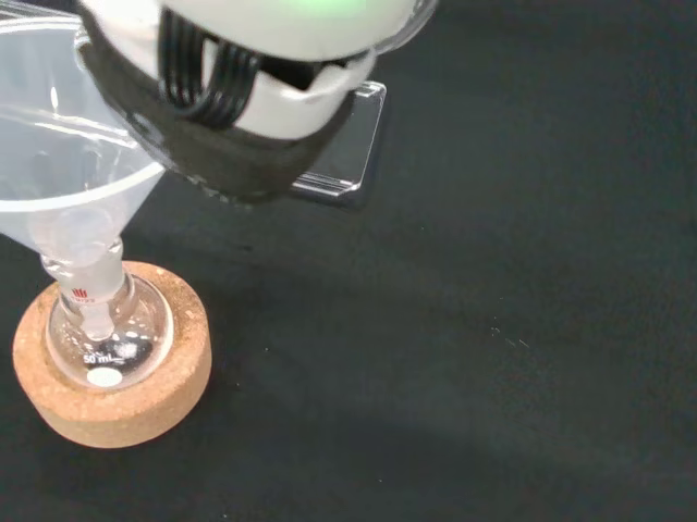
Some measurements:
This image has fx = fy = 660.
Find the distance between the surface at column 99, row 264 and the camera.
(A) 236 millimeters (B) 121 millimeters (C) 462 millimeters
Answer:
(A) 236 millimeters
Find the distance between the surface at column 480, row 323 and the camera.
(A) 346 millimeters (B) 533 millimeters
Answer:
(A) 346 millimeters
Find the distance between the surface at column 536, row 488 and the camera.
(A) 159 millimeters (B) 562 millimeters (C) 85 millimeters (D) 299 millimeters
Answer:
(D) 299 millimeters
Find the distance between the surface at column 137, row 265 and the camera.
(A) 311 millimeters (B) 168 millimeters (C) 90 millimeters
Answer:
(A) 311 millimeters
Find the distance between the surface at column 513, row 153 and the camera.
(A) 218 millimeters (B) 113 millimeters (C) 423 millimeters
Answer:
(C) 423 millimeters
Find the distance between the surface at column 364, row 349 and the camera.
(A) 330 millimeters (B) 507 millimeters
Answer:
(A) 330 millimeters
